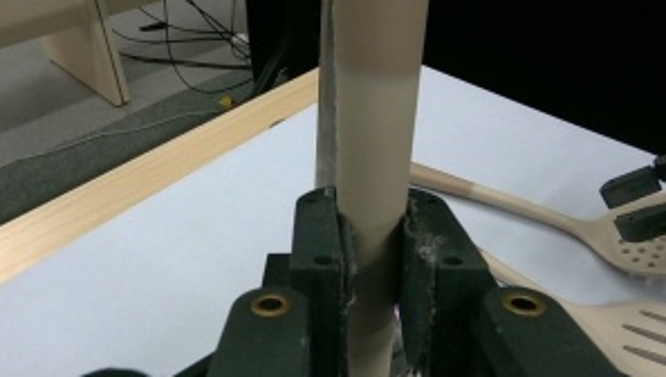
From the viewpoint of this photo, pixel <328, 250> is 0.083 m away.
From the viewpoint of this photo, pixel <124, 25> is 2.131 m away.
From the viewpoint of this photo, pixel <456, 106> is 0.603 m away.
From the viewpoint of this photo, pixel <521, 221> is 0.458 m away.
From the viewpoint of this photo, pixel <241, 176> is 0.492 m away.
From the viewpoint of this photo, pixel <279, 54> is 1.505 m away.
